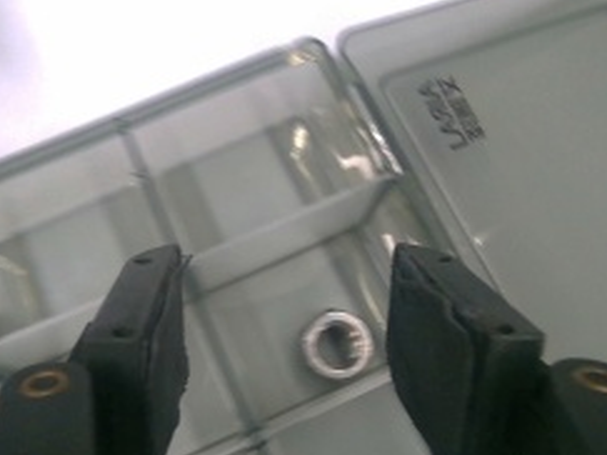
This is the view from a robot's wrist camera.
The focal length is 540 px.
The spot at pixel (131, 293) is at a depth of 0.083 metres.
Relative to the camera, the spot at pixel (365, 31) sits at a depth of 0.184 metres.
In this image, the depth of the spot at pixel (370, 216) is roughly 0.188 metres.
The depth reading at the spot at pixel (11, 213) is 0.170 metres.
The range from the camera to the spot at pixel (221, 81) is 0.163 metres.
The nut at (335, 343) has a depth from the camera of 0.180 metres.
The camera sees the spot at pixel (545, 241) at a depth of 0.197 metres.
